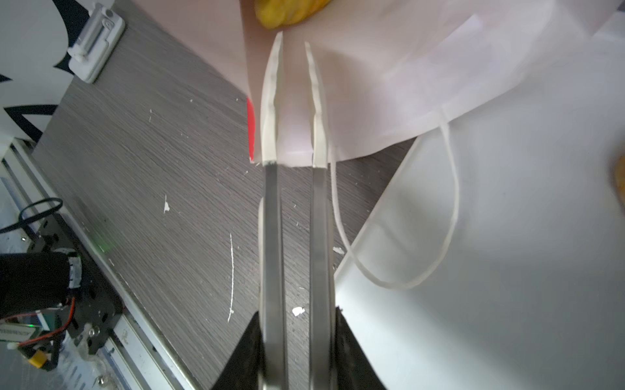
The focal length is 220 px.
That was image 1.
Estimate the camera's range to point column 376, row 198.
around 7.3 in
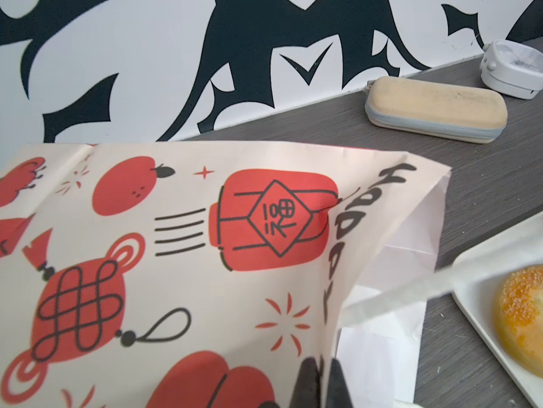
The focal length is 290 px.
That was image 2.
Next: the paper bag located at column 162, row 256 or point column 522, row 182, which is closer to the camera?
the paper bag located at column 162, row 256
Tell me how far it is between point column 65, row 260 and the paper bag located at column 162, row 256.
around 2.1 in
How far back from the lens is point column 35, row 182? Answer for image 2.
around 8.3 in
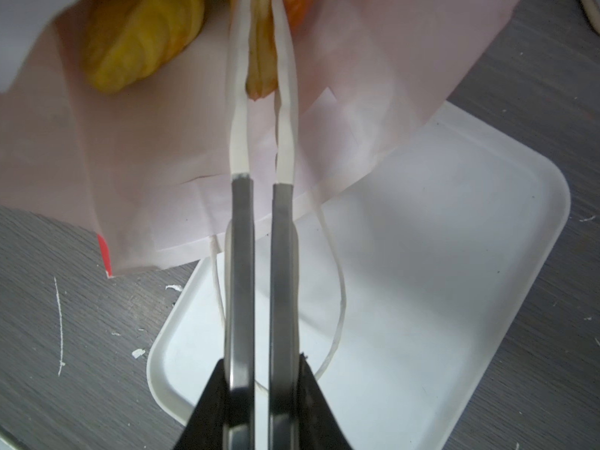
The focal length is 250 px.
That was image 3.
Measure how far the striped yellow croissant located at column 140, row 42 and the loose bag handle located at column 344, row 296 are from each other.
around 8.3 in
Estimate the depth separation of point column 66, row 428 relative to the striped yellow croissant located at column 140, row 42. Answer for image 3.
around 2.2 in
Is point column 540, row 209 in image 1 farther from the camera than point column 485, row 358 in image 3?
no
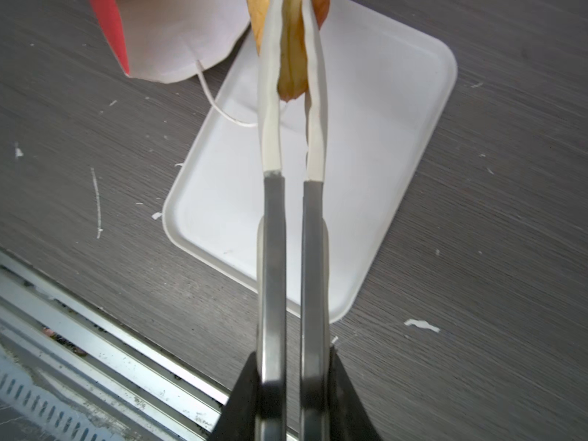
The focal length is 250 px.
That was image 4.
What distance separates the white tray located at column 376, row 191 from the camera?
around 10.4 in
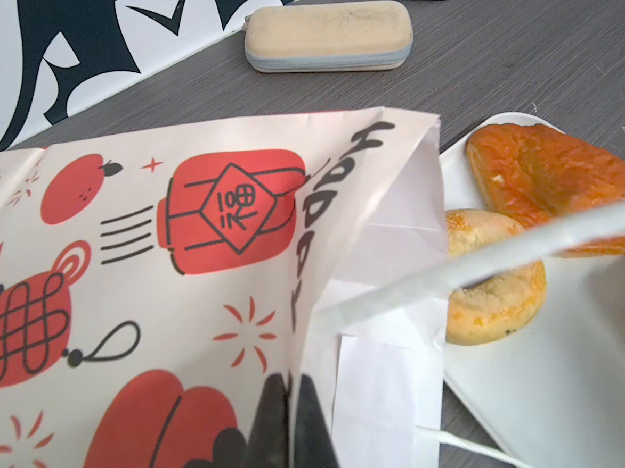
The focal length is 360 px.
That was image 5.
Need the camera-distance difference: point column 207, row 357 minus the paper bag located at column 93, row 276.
around -0.9 in
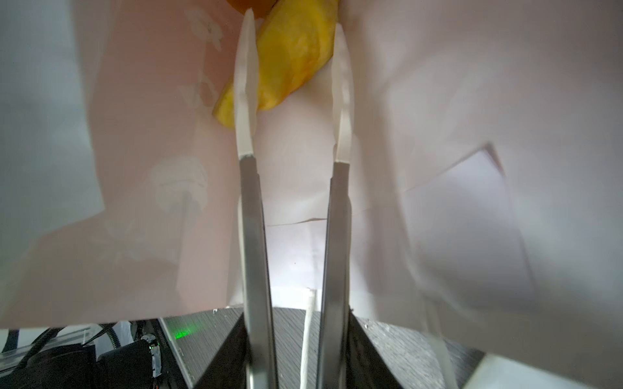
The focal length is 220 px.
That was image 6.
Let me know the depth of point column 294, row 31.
around 5.0 in
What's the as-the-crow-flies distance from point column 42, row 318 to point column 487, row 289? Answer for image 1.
around 18.8 in
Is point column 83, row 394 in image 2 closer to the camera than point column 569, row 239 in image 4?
yes
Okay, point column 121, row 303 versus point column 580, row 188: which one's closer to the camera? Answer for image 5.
point column 121, row 303
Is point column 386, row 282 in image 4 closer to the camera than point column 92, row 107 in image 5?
yes
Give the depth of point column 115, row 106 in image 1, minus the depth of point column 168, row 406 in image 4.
2.5 in
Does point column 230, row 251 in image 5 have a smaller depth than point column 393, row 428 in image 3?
yes
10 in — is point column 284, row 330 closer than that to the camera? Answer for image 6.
yes
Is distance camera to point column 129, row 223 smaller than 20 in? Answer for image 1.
yes
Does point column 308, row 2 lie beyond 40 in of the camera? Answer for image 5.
no
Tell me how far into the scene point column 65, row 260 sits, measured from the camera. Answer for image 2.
around 6.8 in
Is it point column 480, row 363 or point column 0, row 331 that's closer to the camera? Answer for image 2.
point column 0, row 331
